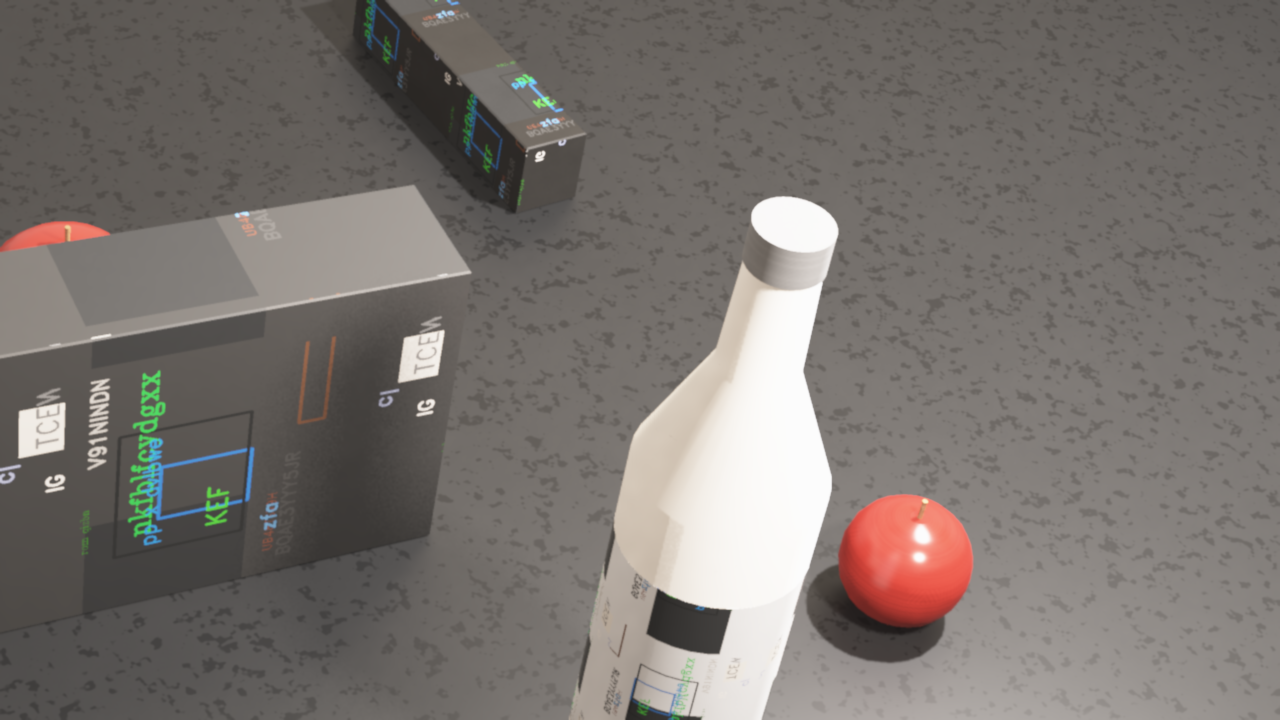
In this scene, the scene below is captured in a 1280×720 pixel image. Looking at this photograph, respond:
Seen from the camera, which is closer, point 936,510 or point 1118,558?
point 936,510

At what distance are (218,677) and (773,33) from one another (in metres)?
0.614

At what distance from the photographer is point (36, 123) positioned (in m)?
1.330

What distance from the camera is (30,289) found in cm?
99.6

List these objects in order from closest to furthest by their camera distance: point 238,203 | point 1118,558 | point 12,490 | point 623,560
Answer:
point 623,560, point 12,490, point 1118,558, point 238,203

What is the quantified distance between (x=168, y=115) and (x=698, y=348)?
0.316 metres

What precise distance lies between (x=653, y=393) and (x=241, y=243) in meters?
0.279

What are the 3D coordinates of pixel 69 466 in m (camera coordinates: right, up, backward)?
(-0.229, -0.043, -1.019)

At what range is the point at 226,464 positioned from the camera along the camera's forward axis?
1.059 metres

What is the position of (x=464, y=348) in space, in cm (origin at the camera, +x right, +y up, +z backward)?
(-8.7, 0.6, -125.2)

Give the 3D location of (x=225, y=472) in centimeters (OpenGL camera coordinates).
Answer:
(-17.4, -4.7, -106.2)

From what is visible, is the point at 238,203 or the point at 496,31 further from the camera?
the point at 496,31

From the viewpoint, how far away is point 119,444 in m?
1.023

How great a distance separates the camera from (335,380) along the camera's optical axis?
1.056 meters

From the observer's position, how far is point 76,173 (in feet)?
4.280

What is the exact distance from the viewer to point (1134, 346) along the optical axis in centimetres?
134.4

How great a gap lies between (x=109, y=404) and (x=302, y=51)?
0.456m

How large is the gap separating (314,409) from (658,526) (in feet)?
0.668

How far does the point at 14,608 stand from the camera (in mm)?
1058

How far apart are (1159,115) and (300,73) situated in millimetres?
512

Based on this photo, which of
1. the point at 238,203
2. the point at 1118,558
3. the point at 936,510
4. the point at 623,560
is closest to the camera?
the point at 623,560

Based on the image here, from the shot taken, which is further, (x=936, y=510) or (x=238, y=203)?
(x=238, y=203)

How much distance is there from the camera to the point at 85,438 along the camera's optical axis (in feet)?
3.322
